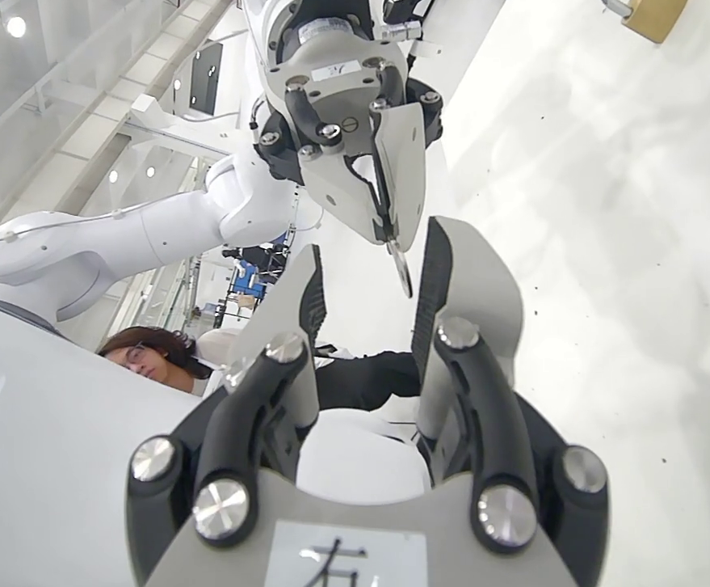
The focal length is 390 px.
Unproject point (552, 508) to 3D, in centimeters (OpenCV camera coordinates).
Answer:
(3.3, 3.6, 6.8)

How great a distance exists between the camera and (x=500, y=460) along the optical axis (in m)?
0.07

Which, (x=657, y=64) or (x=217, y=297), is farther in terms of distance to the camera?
(x=217, y=297)

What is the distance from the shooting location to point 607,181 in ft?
0.85

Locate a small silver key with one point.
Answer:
(404, 267)

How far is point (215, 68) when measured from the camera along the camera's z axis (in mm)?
4580

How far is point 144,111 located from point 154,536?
5.60m

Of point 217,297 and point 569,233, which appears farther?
point 217,297

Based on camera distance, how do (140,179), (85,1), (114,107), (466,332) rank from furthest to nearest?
1. (140,179)
2. (114,107)
3. (85,1)
4. (466,332)

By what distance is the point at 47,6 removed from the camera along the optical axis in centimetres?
310.3

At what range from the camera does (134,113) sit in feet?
14.58

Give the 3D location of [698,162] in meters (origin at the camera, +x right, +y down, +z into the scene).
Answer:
(0.189, -0.071, 0.201)

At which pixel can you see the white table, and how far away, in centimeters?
[675,205], 21.2 centimeters

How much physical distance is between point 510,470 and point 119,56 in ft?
19.61

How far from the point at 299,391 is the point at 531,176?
33.5 cm

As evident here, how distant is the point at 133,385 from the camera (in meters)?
0.41

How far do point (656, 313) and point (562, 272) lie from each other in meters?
0.08

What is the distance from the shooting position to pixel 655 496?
0.20 metres

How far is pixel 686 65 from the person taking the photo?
0.699 feet
